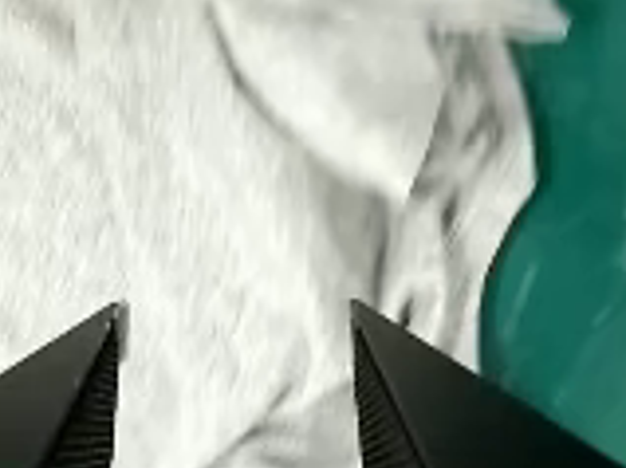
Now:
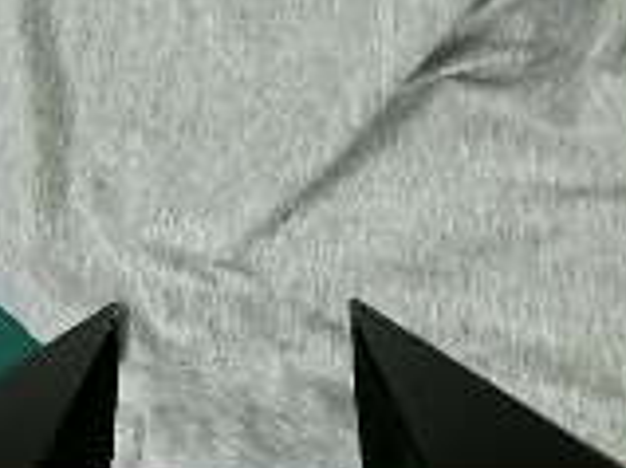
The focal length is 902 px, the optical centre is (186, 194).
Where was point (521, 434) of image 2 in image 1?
on the gripper
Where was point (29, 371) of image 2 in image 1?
on the gripper
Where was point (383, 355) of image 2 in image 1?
on the gripper
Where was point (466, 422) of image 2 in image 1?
on the gripper
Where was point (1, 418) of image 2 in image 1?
on the gripper
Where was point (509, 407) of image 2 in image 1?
on the gripper
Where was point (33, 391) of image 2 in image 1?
on the gripper
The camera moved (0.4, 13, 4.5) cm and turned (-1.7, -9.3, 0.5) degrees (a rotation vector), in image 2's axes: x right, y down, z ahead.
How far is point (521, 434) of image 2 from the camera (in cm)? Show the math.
In image 1: it moves with the camera, so can't triangulate
Depth by eye ≈ 11.6 cm
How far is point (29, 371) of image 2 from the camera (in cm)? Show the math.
In image 1: it moves with the camera, so can't triangulate
Depth by eye ≈ 13.5 cm
